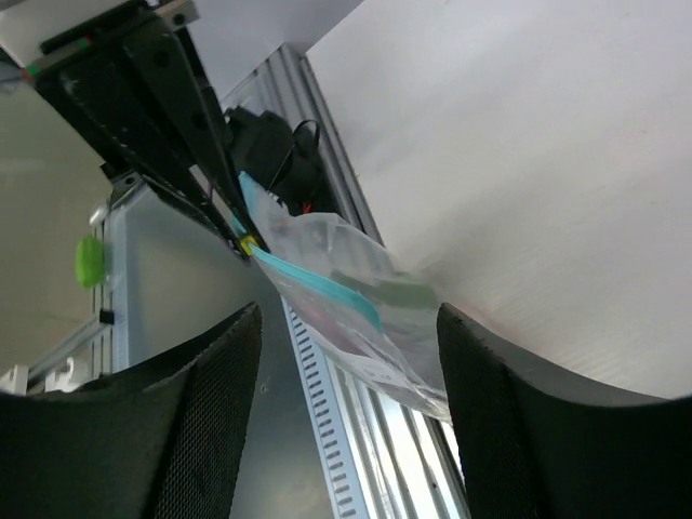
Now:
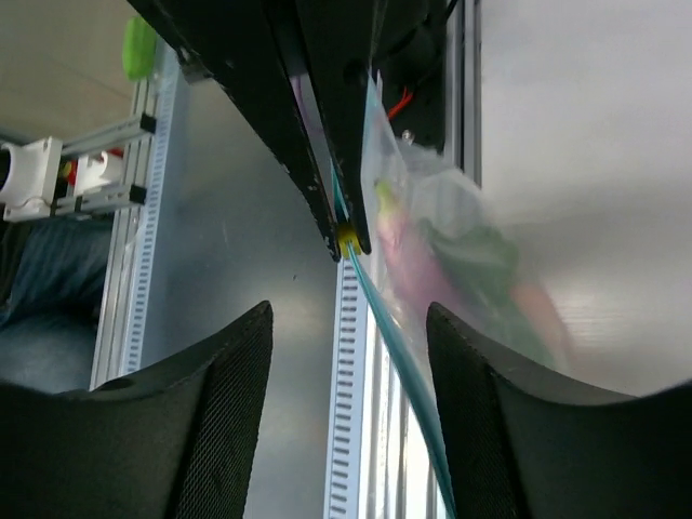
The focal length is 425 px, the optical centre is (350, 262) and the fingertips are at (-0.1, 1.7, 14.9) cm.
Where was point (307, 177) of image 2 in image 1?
[198, 196]
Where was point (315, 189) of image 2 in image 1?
[206, 204]
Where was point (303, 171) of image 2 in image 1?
[193, 192]
